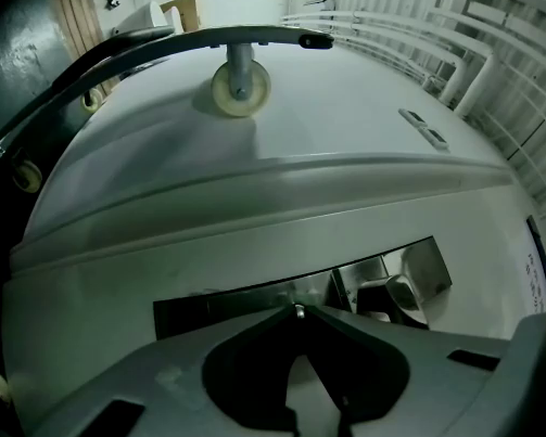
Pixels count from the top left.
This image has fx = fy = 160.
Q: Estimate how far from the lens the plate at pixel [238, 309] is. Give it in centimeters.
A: Roughly 12.2 cm.
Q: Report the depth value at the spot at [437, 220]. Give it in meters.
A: Roughly 0.166 m.
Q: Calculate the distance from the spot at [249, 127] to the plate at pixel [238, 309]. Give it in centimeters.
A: Roughly 33.5 cm.
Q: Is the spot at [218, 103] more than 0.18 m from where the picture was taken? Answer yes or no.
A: Yes.
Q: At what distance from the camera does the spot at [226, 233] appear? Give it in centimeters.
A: Roughly 16.8 cm.
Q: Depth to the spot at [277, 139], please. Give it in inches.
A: Roughly 11.9 in.
